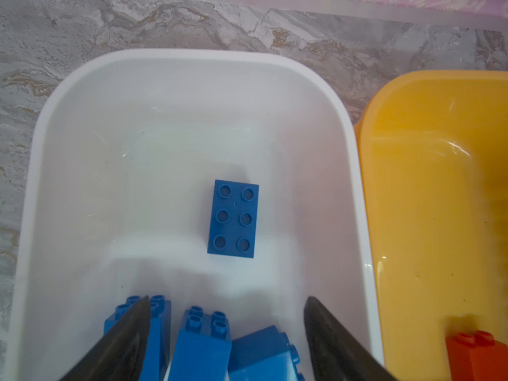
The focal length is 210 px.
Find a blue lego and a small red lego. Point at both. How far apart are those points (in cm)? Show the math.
Blue lego: at (235, 196), depth ~ 15.0 cm
Small red lego: at (478, 356), depth ~ 14.8 cm
Difference across the image ~ 19.9 cm
Depth difference = 15.0 - 14.8 = 0.2 cm
Straight-line distance = sqrt(difference across the image**2 + depth difference**2) = sqrt(19.9**2 + 0.2**2) = 19.9 cm
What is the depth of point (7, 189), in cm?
16.1
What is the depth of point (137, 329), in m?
0.08
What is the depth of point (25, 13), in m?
0.18
